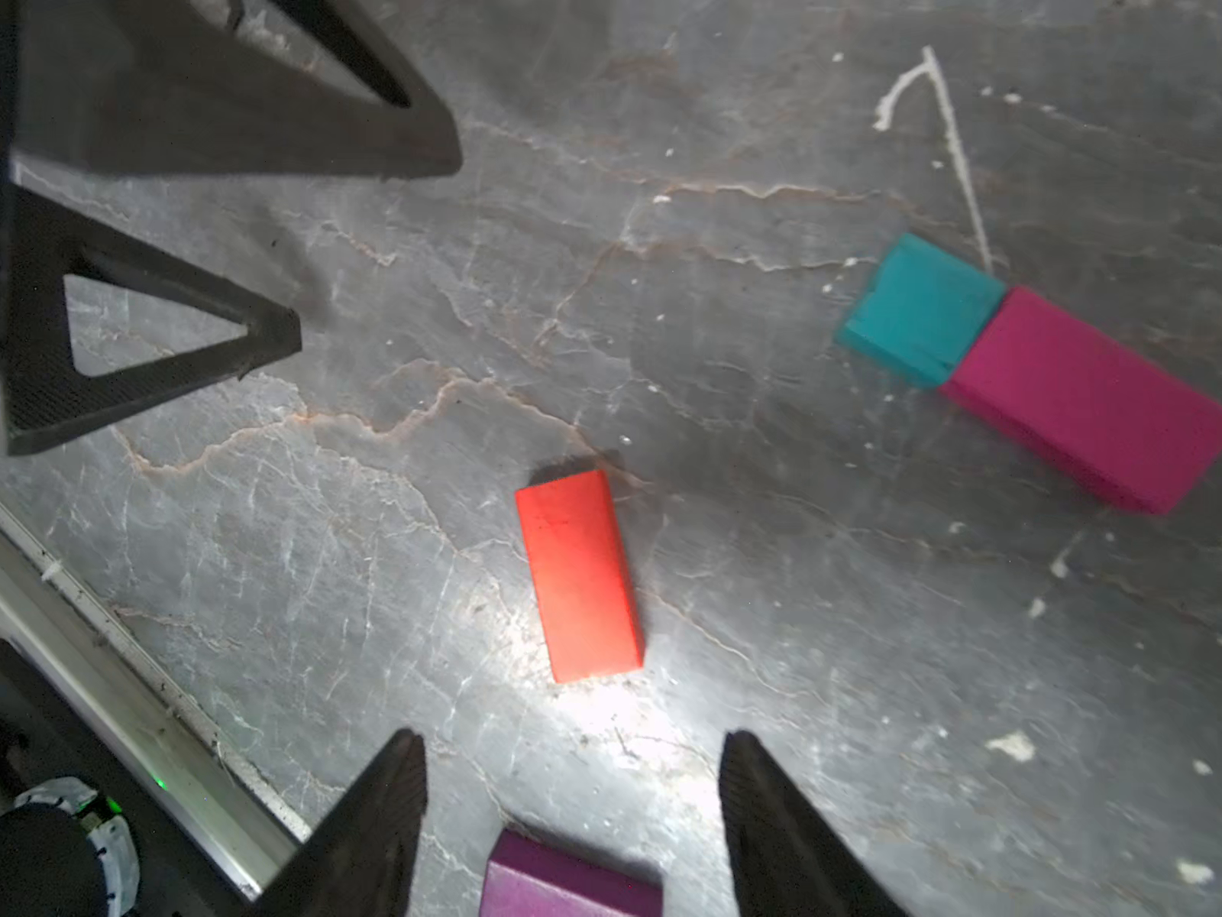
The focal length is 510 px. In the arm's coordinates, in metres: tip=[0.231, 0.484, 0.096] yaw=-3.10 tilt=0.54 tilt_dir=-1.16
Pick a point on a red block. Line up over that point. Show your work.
Red block: at (567, 510)
Where the gripper would land: (632, 641)
Offset right in the picture ~ -0.020 m
Offset up in the picture ~ 0.038 m
Picture right, in the arm's axes = (cos(yaw), sin(yaw)) = (cos(-3.10), sin(-3.10)) = (-0.999, -0.042)
Picture up, in the arm's axes = (-sin(yaw), cos(yaw)) = (0.042, -0.999)
Move = offset right * picture right + offset up * picture up = -0.020 * (-0.999, -0.042) + 0.038 * (0.042, -0.999) = (0.022, -0.037) m
Target = tip + move = (0.231, 0.484) + (0.022, -0.037) = (0.253, 0.447) m
Length of the move = sqrt(0.022**2 + (-0.037)**2) = 0.043 m
Lined up before moving (within 0.02 m)? 0.043 >= 0.02, so no
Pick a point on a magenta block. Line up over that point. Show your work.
Magenta block: at (1097, 409)
Where the gripper would land: (632, 641)
Offset right in the picture ~ 0.124 m
Offset up in the picture ~ 0.065 m
Picture right, in the arm's axes = (cos(yaw), sin(yaw)) = (cos(-3.10), sin(-3.10)) = (-0.999, -0.042)
Picture up, in the arm's axes = (-sin(yaw), cos(yaw)) = (0.042, -0.999)
Move = offset right * picture right + offset up * picture up = 0.124 * (-0.999, -0.042) + 0.065 * (0.042, -0.999) = (-0.121, -0.070) m
Target = tip + move = (0.231, 0.484) + (-0.121, -0.070) = (0.110, 0.414) m
Length of the move = sqrt((-0.121)**2 + (-0.070)**2) = 0.140 m
Lined up before moving (within 0.02 m)? 0.140 >= 0.02, so no
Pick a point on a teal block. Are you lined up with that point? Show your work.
Teal block: at (929, 303)
Where the gripper would land: (632, 641)
Offset right in the picture ~ 0.084 m
Offset up in the picture ~ 0.094 m
Picture right, in the arm's axes = (cos(yaw), sin(yaw)) = (cos(-3.10), sin(-3.10)) = (-0.999, -0.042)
Picture up, in the arm's axes = (-sin(yaw), cos(yaw)) = (0.042, -0.999)
Move = offset right * picture right + offset up * picture up = 0.084 * (-0.999, -0.042) + 0.094 * (0.042, -0.999) = (-0.080, -0.097) m
Target = tip + move = (0.231, 0.484) + (-0.080, -0.097) = (0.151, 0.387) m
Length of the move = sqrt((-0.080)**2 + (-0.097)**2) = 0.126 m
Lined up (within 0.02 m)? 0.126 >= 0.02, so no
